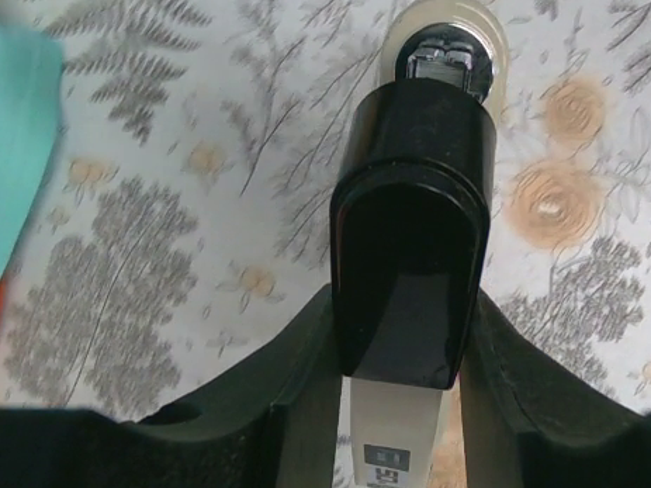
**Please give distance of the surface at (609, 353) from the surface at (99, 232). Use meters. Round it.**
0.25m

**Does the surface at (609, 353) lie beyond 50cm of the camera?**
nope

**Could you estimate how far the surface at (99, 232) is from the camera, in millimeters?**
308mm

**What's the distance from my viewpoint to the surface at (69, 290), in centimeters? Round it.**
32cm

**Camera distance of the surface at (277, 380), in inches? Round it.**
3in

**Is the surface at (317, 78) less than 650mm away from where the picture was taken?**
yep

